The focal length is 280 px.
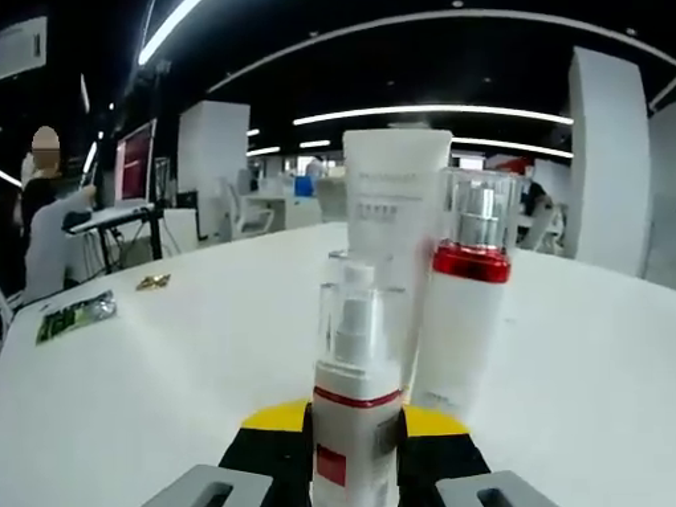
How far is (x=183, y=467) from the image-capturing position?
11.7 cm

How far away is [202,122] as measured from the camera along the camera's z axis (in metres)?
3.805

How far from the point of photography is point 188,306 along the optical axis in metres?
0.353

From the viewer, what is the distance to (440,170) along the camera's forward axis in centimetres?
12.6

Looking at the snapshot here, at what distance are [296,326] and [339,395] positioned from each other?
9.38 inches

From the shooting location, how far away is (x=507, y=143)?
4192 millimetres

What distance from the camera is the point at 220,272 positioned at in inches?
19.74

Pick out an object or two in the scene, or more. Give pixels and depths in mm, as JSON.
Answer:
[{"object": "tall white tube", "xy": [395, 230], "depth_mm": 139}, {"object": "red collar", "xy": [471, 264], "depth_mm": 110}, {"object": "small pump bottle", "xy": [355, 436], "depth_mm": 80}]

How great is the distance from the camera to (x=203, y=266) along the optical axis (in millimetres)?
541

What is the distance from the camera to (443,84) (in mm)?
3376

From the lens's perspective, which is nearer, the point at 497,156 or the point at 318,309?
the point at 318,309

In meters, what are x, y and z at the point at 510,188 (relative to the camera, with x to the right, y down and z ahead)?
(0.080, -0.032, 0.111)

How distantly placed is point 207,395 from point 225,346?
0.253 feet

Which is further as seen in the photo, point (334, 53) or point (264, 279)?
point (334, 53)

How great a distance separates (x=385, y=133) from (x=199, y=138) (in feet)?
15.457

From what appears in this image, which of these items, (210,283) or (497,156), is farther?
(497,156)

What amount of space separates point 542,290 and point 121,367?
0.647m

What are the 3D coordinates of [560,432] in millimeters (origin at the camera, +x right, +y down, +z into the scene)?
(168, 132, 128)
